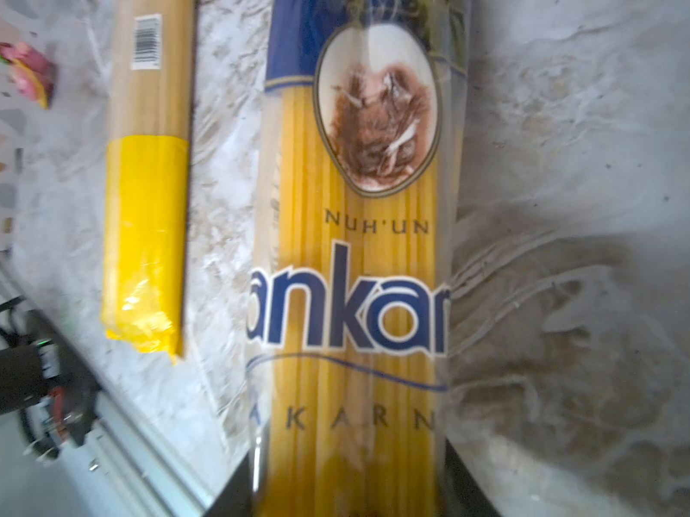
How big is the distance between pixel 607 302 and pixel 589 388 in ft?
0.100

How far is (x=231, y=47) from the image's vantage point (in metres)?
0.209

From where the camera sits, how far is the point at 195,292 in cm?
22.5

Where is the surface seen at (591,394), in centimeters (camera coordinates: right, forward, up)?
(9.1, 10.6, -4.7)

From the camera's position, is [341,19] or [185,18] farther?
[185,18]

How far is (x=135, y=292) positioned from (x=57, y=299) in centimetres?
24.6

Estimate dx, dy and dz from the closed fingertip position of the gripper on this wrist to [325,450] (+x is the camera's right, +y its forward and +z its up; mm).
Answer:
(-4, -37, 14)

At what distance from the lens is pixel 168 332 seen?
22.3cm

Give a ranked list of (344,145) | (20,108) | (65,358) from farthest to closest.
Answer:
(20,108)
(65,358)
(344,145)

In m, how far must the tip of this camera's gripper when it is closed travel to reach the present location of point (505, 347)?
0.072

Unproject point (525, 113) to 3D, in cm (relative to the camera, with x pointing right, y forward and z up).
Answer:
(7.4, 11.7, 5.6)

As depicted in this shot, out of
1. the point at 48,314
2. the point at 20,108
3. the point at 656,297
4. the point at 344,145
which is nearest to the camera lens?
the point at 344,145

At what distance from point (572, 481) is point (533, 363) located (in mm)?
41

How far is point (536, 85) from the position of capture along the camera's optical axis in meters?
0.116

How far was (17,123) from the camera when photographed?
0.480 metres

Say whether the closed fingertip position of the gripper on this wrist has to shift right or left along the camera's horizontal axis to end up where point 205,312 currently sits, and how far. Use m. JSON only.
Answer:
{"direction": "left", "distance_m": 0.104}

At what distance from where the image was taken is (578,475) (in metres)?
0.107

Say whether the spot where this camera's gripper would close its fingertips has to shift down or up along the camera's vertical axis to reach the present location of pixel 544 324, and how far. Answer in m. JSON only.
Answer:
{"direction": "up", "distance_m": 0.025}

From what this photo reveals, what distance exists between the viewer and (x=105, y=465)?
0.937ft

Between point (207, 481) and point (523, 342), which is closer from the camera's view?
point (523, 342)

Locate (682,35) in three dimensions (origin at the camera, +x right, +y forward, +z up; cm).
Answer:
(11.3, 9.5, 7.0)

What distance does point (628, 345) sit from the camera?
0.101 meters

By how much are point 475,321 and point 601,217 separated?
5.8 centimetres

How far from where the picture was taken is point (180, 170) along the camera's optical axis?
0.223 metres

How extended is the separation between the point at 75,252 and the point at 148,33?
256 mm

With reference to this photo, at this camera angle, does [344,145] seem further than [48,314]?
No

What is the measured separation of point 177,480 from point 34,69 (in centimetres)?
48.3
